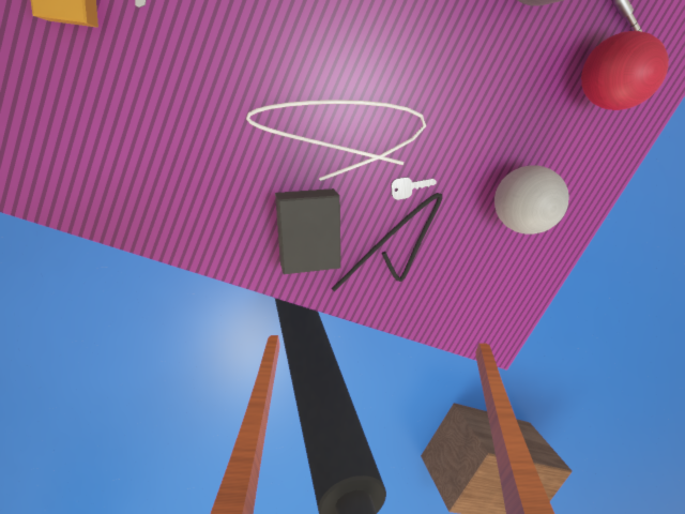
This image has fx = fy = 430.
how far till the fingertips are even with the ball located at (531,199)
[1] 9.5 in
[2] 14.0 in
[1]
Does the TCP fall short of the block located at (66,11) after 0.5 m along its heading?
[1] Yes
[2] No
[2]
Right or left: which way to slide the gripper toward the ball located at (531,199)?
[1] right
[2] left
[1]
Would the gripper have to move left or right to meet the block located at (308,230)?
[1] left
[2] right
[1]
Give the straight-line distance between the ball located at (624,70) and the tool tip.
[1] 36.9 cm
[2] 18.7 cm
[1]
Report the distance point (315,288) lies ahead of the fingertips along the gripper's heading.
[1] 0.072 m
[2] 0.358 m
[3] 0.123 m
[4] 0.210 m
[4]
